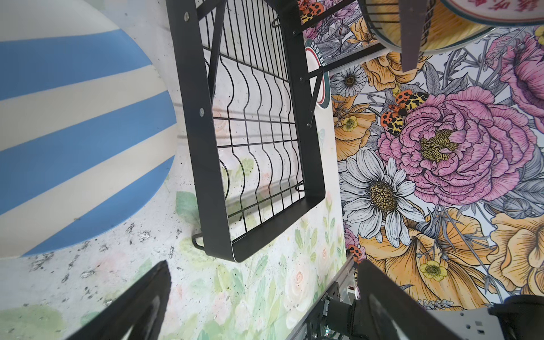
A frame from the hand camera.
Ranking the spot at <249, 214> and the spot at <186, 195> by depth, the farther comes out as the spot at <249, 214>.
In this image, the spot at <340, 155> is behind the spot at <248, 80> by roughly 18.0 in.
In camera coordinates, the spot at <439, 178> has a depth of 24.1 in.
